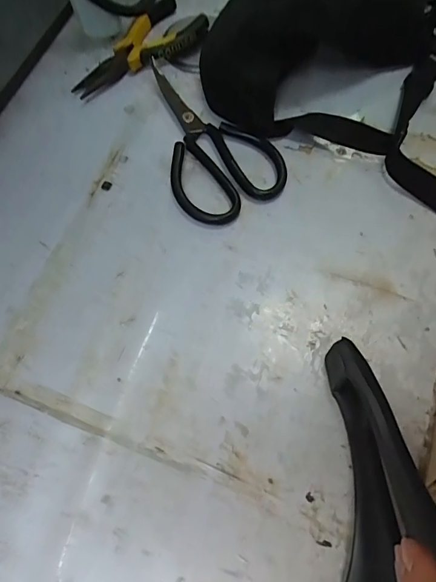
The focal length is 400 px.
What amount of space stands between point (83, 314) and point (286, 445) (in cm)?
19.2

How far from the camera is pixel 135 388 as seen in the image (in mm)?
313

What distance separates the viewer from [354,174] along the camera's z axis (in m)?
0.376

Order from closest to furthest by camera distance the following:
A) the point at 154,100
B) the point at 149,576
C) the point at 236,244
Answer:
the point at 149,576 < the point at 236,244 < the point at 154,100

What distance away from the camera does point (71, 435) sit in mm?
303

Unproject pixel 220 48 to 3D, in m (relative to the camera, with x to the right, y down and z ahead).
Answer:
(0.003, -0.224, 0.371)

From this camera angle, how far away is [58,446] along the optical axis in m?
0.300

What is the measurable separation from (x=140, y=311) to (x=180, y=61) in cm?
28.1

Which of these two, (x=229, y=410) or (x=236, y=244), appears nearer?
(x=229, y=410)

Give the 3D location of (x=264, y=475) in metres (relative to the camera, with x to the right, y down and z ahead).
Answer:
(0.033, 0.133, 0.289)

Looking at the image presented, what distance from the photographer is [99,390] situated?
1.031 ft

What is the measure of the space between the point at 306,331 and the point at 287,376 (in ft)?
0.130

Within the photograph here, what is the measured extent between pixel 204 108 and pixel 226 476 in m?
0.342

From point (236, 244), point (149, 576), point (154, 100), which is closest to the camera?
point (149, 576)

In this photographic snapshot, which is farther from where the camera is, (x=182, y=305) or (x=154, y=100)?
(x=154, y=100)

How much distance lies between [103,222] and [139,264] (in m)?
0.057

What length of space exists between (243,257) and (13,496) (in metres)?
0.252

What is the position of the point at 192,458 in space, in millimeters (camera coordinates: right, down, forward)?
(-18, 123, 295)

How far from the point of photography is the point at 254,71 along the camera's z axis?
0.393 m

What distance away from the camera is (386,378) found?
31.1 cm

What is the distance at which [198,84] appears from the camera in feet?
1.364

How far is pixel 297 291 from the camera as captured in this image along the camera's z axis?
338 mm
